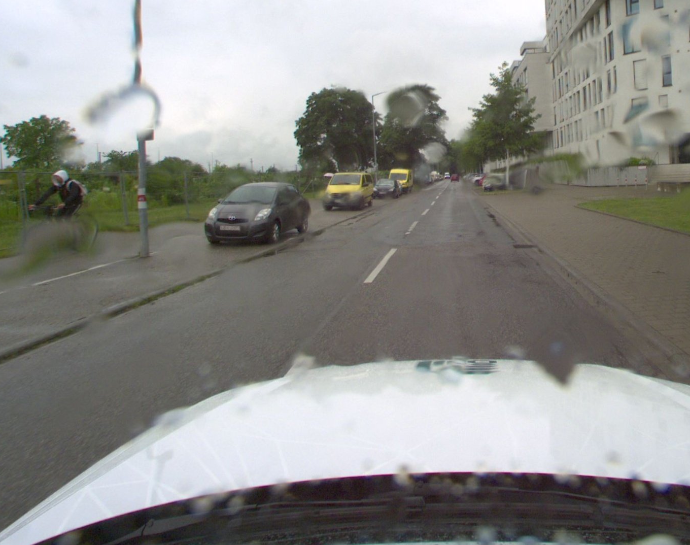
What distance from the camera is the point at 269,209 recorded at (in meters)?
12.9

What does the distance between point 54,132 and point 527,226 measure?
88.7 metres

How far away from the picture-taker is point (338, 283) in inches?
281

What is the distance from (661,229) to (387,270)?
648cm

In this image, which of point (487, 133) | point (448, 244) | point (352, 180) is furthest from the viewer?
point (487, 133)

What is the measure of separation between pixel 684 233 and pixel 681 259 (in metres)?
2.83

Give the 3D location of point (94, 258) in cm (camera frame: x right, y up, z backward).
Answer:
(-490, 40, -1140)

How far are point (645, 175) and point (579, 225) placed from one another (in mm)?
24263

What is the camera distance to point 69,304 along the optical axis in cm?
736

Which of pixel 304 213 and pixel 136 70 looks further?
pixel 304 213

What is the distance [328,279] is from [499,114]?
32633mm

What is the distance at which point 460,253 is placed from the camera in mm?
8880

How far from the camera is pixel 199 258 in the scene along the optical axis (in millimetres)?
10787

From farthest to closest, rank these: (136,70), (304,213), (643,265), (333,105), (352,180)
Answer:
(333,105)
(352,180)
(304,213)
(136,70)
(643,265)

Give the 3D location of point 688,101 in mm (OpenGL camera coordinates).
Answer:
(24133, 11459, -29352)

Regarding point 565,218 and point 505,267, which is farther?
point 565,218

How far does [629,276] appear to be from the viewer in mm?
6076

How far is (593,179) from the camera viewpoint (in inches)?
1310

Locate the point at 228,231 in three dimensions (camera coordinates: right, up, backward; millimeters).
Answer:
(-2697, 1049, -12780)

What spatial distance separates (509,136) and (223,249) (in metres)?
27.7

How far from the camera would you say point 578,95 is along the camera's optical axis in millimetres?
45431

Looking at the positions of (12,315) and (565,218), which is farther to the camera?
(565,218)

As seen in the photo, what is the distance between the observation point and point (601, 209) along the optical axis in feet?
47.4
